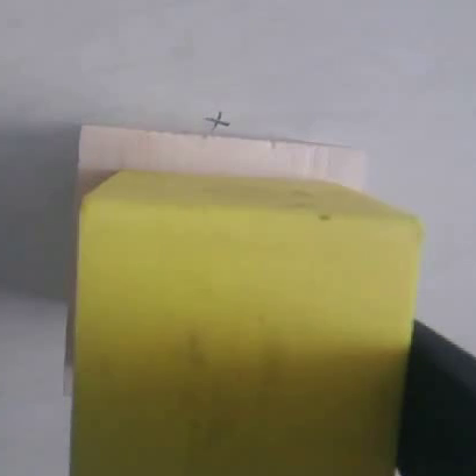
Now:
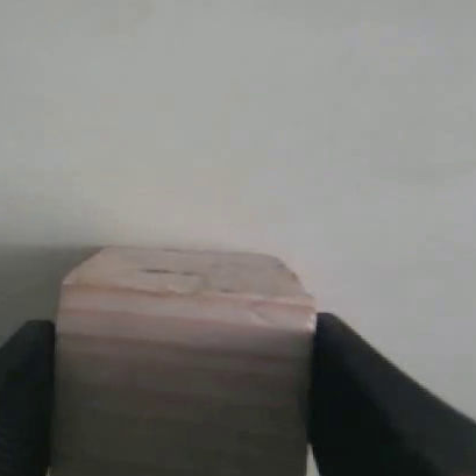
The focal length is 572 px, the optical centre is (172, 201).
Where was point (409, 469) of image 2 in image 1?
on the gripper
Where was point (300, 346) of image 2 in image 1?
moved
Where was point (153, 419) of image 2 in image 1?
out of view
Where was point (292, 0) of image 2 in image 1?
out of view
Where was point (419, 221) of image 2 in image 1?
out of view
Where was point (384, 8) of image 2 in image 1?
out of view
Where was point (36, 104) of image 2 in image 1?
out of view
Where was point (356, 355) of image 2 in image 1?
on the gripper
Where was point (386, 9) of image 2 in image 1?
out of view
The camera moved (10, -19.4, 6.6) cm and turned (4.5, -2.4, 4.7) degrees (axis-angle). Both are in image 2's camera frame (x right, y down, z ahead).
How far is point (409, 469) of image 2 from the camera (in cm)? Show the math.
Match in image 1: it moves with the camera, so can't triangulate
Estimated depth ≈ 7.3 cm
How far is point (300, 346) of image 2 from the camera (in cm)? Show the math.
Match in image 1: it moved, so can't triangulate
Estimated depth ≈ 10.5 cm
